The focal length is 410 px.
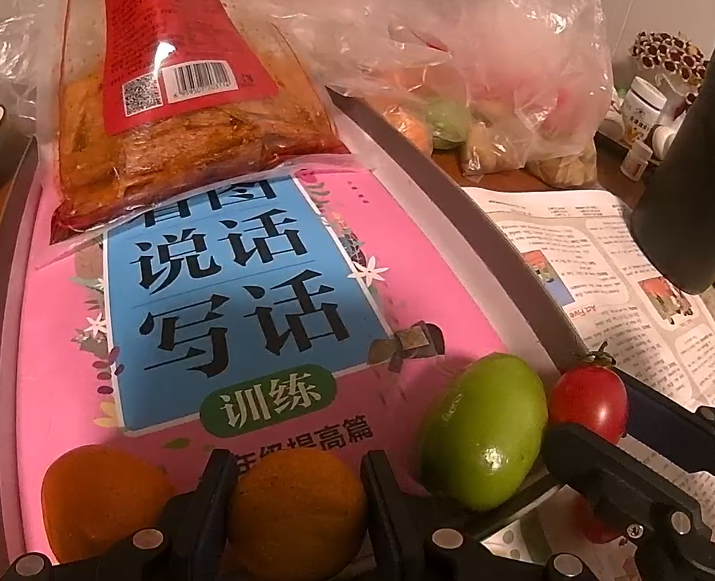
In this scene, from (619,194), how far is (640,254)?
95mm

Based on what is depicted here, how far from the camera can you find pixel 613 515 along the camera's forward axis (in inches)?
3.22

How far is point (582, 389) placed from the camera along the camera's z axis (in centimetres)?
11.1

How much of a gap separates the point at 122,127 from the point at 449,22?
20.4cm

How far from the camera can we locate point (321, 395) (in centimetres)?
14.6

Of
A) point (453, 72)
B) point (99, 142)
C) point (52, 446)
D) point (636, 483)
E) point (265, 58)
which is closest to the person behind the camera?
point (636, 483)

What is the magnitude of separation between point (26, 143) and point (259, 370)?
341 mm

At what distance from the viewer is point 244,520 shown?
85 millimetres

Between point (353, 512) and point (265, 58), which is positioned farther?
point (265, 58)

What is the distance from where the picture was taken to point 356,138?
0.865 feet

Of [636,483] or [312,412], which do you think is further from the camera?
[312,412]

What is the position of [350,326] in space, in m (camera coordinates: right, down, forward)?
(-0.003, 0.015, 0.170)

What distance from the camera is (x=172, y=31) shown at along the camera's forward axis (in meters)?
0.170

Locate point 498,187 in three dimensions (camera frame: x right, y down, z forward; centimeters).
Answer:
(10.7, -8.0, 29.0)

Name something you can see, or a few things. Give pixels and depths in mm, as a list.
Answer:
- red-label snack pack (178, 97): 179 mm
- orange (294, 515): 85 mm
- pink book (415, 274): 197 mm
- green fruit (481, 429): 107 mm

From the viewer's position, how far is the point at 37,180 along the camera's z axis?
0.199 metres

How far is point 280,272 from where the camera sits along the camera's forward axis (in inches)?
7.19

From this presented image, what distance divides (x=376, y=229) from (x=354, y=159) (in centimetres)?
6.6
